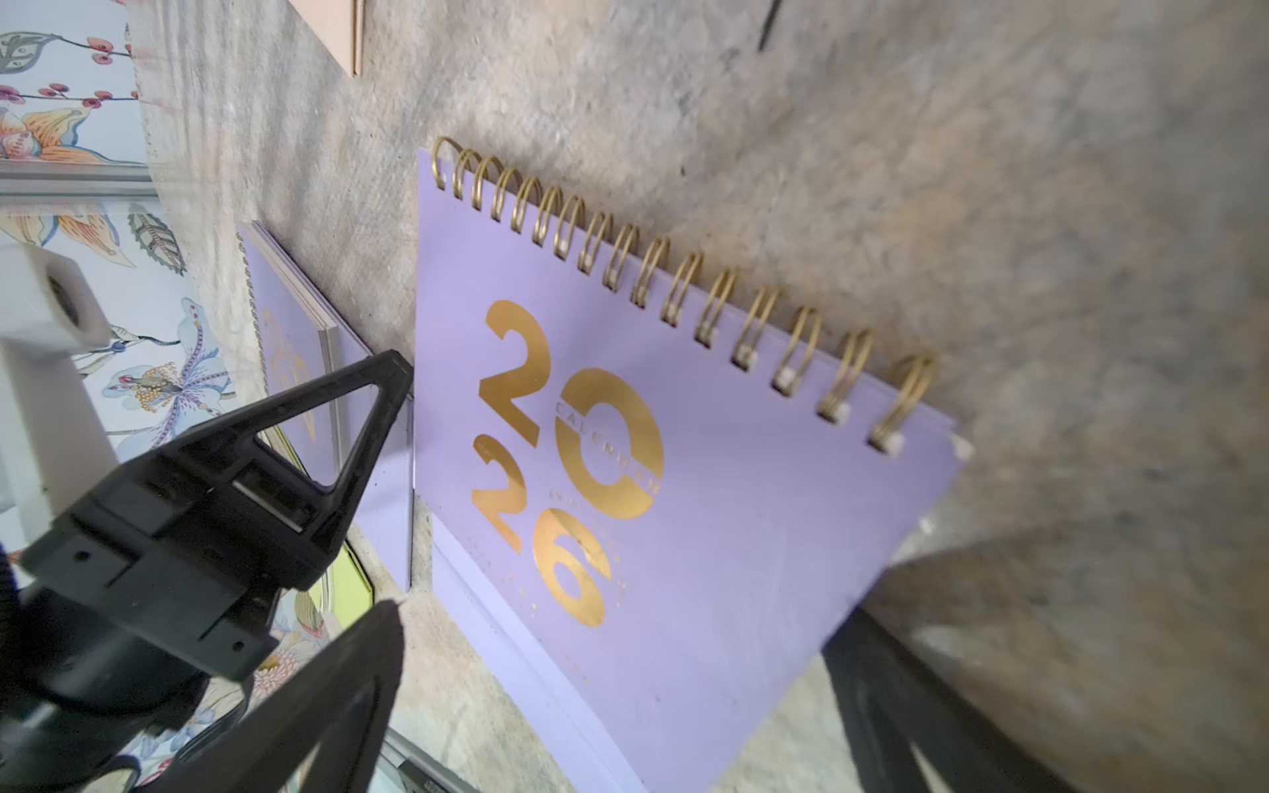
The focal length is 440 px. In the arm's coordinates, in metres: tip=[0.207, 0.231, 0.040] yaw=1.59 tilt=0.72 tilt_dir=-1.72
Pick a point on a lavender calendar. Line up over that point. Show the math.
Lavender calendar: at (676, 510)
Spot straight below the gripper: (671, 583)
Offset right in the picture: about -0.001 m
Offset up in the picture: about 0.020 m
Picture right, in the arm's axes = (cos(yaw), sin(yaw)) = (cos(1.59), sin(1.59)) = (-0.019, 1.000)
Picture up, in the arm's axes = (-sin(yaw), cos(yaw)) = (-1.000, -0.019)
Move = offset right * picture right + offset up * picture up = -0.001 * (-0.019, 1.000) + 0.020 * (-1.000, -0.019) = (-0.020, -0.001) m
Goal = tip + move = (0.207, 0.231) + (-0.020, -0.001) = (0.187, 0.230) m
Length of the move = sqrt((-0.020)^2 + (-0.001)^2) = 0.02002 m
Lined up before the move (within 0.02 m)? 0.02002 >= 0.02, so no
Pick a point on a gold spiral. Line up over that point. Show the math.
Gold spiral: at (685, 273)
Spot straight below the gripper: (671, 583)
Offset right in the picture: about -0.008 m (as if seen from straight overhead; perspective puts the point's pixel right of the landing spot)
Offset up in the picture: about 0.068 m
Picture right, in the arm's axes = (cos(yaw), sin(yaw)) = (cos(1.59), sin(1.59)) = (-0.019, 1.000)
Picture up, in the arm's axes = (-sin(yaw), cos(yaw)) = (-1.000, -0.019)
Move = offset right * picture right + offset up * picture up = -0.008 * (-0.019, 1.000) + 0.068 * (-1.000, -0.019) = (-0.068, -0.009) m
Goal = tip + move = (0.207, 0.231) + (-0.068, -0.009) = (0.139, 0.222) m
Length of the move = sqrt((-0.068)^2 + (-0.009)^2) = 0.069 m
Lined up before the move (within 0.02 m)? 0.069 >= 0.02, so no
